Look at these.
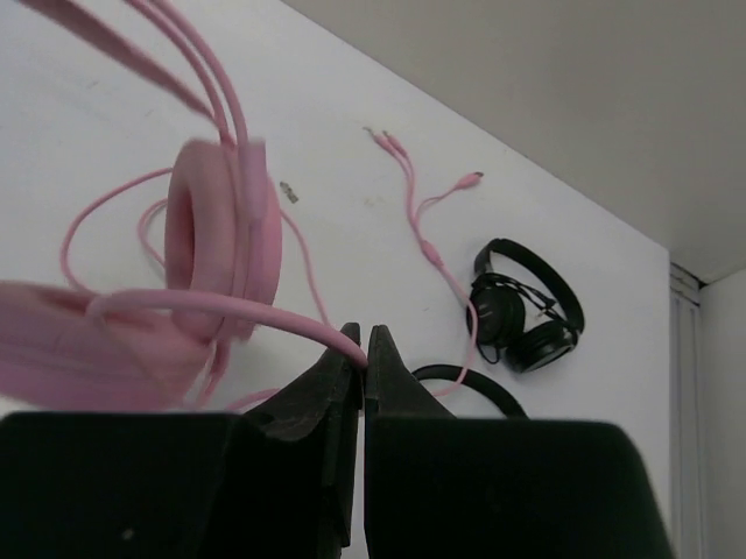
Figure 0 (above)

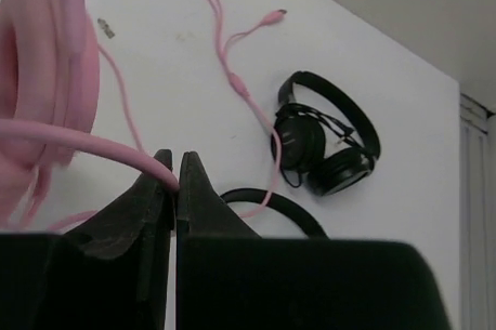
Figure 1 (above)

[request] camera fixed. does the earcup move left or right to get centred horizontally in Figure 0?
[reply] left
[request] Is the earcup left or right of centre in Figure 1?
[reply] right
